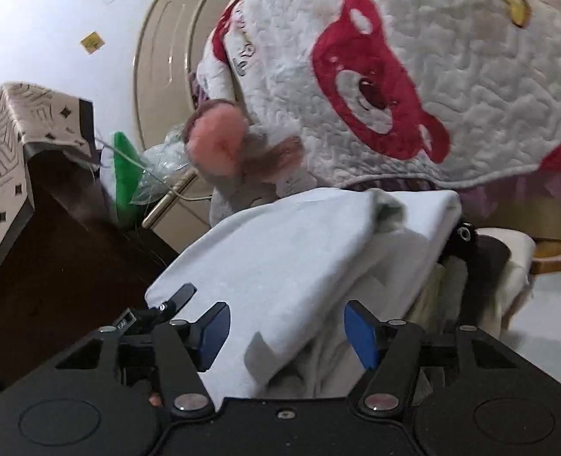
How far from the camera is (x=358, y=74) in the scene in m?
0.388

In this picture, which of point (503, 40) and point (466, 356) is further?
point (503, 40)

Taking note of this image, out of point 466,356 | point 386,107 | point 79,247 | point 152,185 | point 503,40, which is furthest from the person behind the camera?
point 152,185

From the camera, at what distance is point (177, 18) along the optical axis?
2.753 feet

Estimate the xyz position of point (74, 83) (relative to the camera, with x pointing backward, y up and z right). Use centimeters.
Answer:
(-87.9, 50.7, -72.0)

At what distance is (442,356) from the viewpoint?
7.8cm

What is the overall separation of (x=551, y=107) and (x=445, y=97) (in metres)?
0.126

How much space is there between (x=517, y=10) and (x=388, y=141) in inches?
10.60

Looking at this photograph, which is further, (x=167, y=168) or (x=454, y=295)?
(x=167, y=168)

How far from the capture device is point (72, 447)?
3.7cm

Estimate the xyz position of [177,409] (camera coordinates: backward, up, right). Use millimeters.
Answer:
(-53, -35, -20)

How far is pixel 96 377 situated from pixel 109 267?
1.824 ft

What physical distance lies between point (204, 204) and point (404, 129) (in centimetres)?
56.0

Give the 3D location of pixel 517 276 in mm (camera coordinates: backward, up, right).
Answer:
(-308, -57, 283)

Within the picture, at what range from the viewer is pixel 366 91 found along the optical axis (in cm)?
40.1

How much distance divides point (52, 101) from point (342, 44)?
0.444 m

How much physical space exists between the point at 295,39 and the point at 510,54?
307 millimetres

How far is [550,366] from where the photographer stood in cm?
23.2

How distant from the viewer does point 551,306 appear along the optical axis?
277 millimetres

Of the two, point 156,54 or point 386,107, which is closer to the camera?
point 386,107

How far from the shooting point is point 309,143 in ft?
1.876

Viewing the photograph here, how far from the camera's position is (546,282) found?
30.2cm

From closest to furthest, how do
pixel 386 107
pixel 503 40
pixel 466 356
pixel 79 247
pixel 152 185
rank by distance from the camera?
pixel 466 356, pixel 503 40, pixel 386 107, pixel 79 247, pixel 152 185
